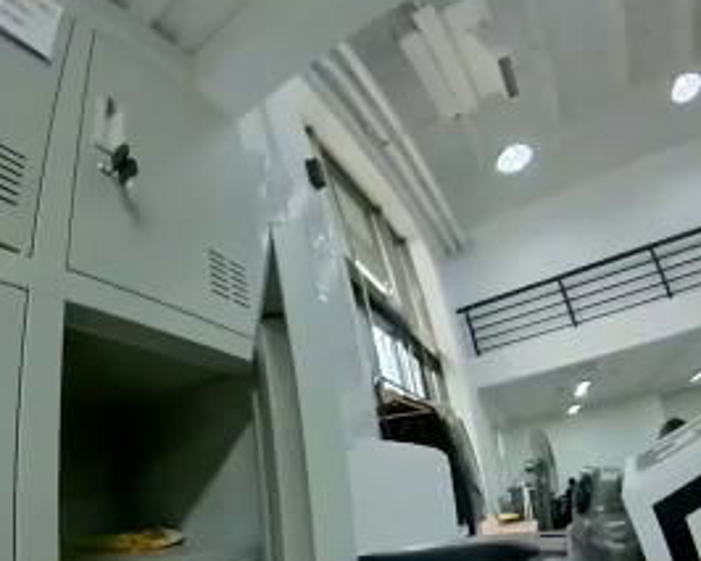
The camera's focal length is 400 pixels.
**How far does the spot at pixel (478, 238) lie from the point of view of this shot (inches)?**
Approximately 280.3 in

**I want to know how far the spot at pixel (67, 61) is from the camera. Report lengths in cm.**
Approximately 39.3 cm

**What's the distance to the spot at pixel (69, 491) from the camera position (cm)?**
Approximately 45.6 cm

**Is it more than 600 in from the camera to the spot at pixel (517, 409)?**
No

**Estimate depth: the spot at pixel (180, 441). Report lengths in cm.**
Approximately 51.6 cm

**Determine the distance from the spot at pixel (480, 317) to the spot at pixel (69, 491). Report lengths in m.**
Approximately 6.663 m

